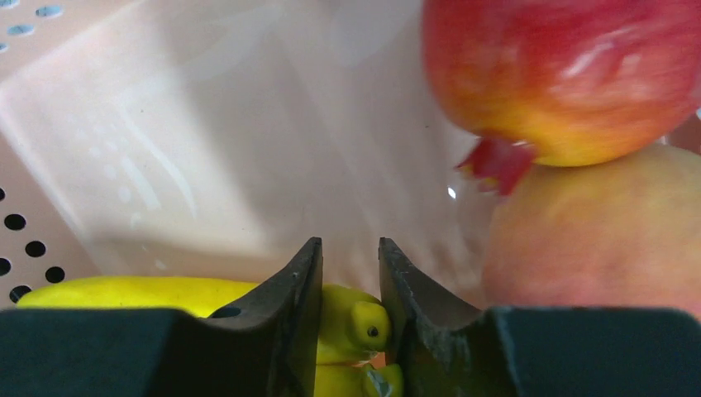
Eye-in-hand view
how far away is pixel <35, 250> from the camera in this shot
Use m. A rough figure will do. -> 0.17
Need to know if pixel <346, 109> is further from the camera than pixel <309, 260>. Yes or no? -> Yes.
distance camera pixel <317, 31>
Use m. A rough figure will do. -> 0.14
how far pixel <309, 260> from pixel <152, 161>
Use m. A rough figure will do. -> 0.10
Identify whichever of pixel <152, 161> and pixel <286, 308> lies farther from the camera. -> pixel <152, 161>
